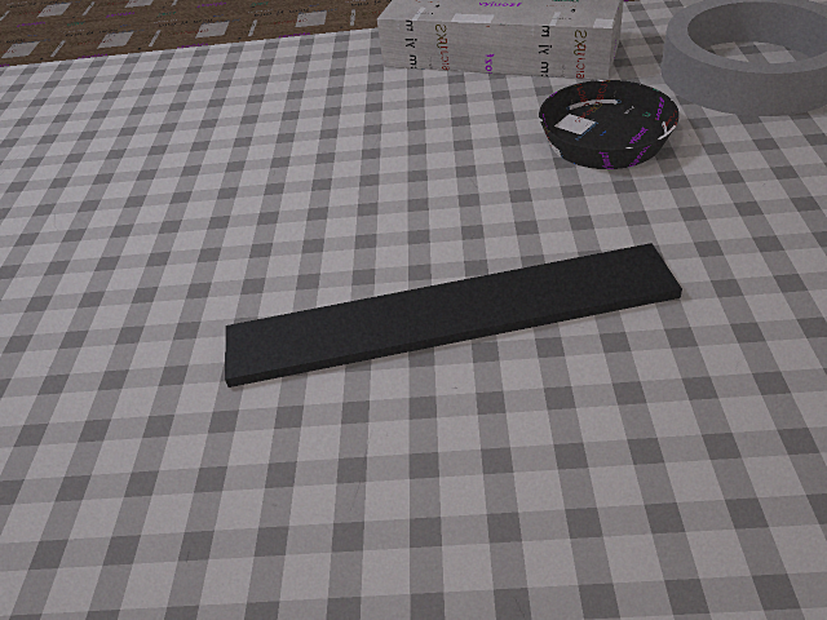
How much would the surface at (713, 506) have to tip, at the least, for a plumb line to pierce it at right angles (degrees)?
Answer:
approx. 0°
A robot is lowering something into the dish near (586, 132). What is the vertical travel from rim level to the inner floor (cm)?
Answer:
approx. 1.1 centimetres
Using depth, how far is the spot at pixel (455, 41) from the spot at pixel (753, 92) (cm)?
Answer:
approx. 16.9 centimetres
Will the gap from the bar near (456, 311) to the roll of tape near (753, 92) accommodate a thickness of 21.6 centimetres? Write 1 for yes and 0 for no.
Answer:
0
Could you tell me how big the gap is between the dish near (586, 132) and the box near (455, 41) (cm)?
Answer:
approx. 2.7 centimetres
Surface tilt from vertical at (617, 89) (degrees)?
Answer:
approx. 21°
